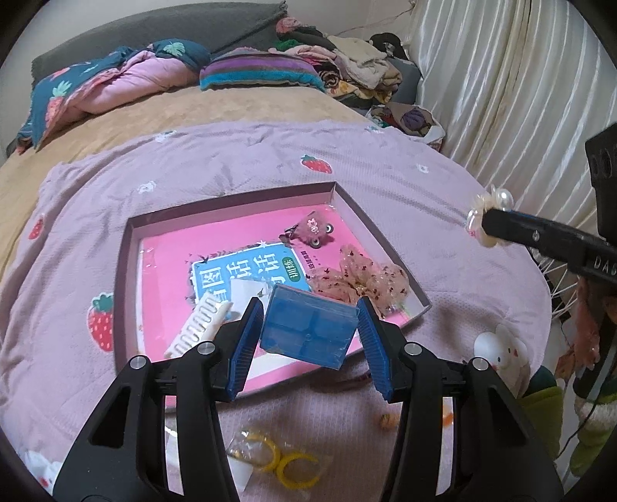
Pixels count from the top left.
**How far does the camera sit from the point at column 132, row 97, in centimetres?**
69.0 cm

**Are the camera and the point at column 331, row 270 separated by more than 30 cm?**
Nope

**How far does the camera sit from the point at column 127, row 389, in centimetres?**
4.8 cm

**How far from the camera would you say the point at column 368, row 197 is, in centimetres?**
38.5 cm

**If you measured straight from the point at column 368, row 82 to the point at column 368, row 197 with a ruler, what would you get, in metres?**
1.472 m

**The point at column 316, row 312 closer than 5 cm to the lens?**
Nope

